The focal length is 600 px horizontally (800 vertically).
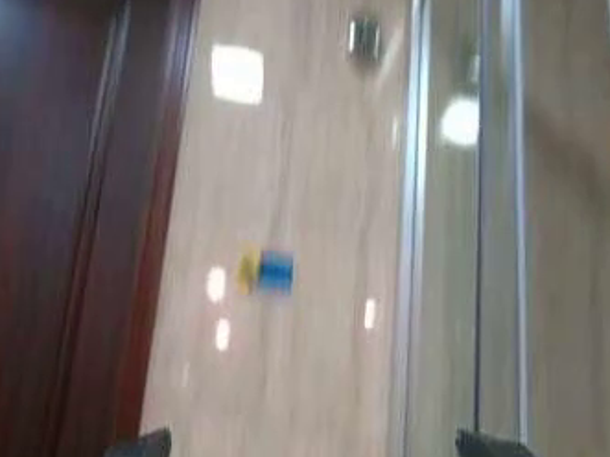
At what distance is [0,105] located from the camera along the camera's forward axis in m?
1.346

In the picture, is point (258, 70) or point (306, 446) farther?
point (258, 70)

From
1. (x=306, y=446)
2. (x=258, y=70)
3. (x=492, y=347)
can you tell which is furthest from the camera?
(x=258, y=70)

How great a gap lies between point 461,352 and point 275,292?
383 mm

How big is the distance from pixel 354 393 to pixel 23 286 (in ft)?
2.367

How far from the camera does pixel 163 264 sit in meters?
1.211

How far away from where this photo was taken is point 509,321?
3.093 ft

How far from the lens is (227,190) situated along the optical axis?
1.273 meters

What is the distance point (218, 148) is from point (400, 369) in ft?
1.704

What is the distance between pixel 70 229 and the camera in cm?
129.9

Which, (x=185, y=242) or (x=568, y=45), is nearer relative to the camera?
(x=185, y=242)

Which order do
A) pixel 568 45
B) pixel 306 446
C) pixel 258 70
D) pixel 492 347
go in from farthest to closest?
pixel 568 45, pixel 258 70, pixel 306 446, pixel 492 347

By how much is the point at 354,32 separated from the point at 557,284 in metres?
0.638

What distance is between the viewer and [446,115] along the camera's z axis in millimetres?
1355

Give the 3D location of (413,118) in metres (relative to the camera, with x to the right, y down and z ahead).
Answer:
(0.246, -0.187, 1.372)

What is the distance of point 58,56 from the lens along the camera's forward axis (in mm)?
1397

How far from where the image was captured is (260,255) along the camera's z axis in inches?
49.31

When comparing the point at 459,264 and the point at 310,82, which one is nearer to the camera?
the point at 459,264

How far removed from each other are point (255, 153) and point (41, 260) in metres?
0.494

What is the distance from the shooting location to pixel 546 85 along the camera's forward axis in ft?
5.007

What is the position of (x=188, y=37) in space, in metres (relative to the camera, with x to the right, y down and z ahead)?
(-0.258, -0.319, 1.333)

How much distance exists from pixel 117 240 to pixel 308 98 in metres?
0.487

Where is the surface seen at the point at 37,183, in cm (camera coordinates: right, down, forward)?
(-59.5, -7.6, 131.5)
